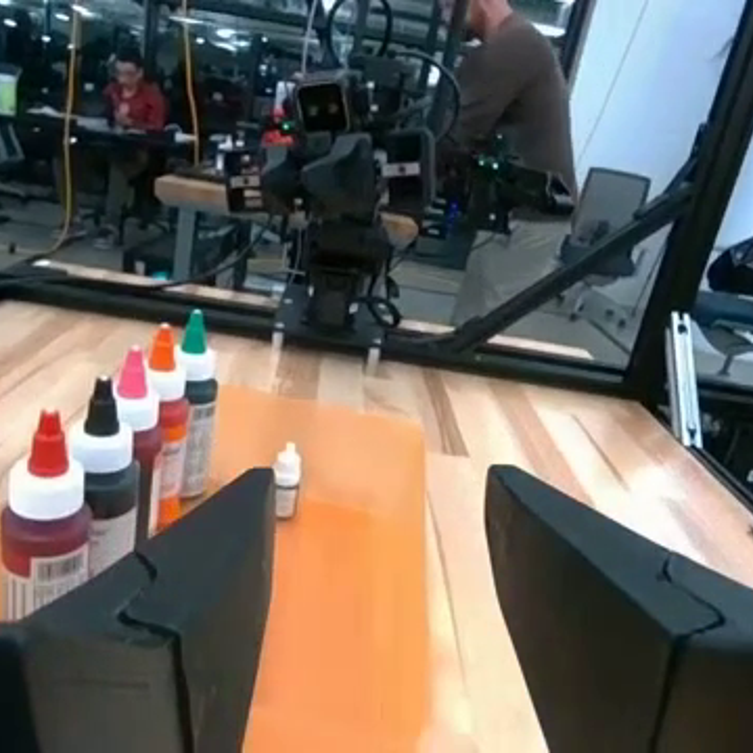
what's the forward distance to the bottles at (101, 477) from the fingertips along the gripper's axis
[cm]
About 17.3 centimetres

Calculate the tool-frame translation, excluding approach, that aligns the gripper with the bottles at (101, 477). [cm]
11.0 centimetres to the left, 8.8 centimetres down

